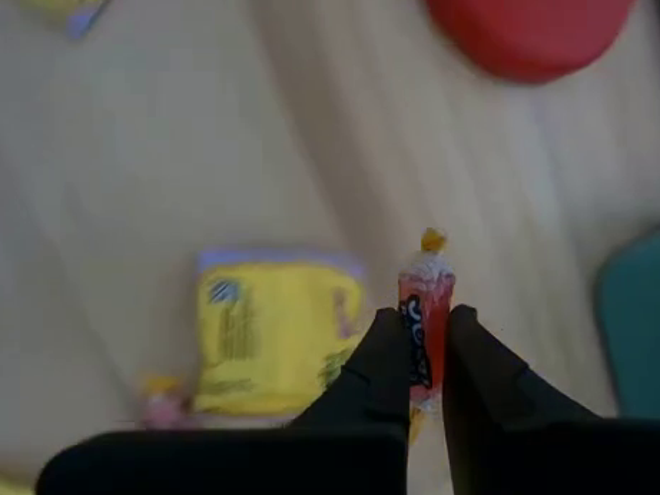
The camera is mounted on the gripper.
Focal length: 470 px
Euclidean distance the surface at column 440, row 477 to the small red candy at column 424, row 319 ... 202 mm
depth margin the surface at column 623, row 315 over the surface at column 169, row 427 ... 61 mm
the small red candy at column 424, row 319 camera depth ... 95 mm
depth of the surface at column 440, row 477 ... 256 mm
the surface at column 119, row 60 z-depth ... 197 mm
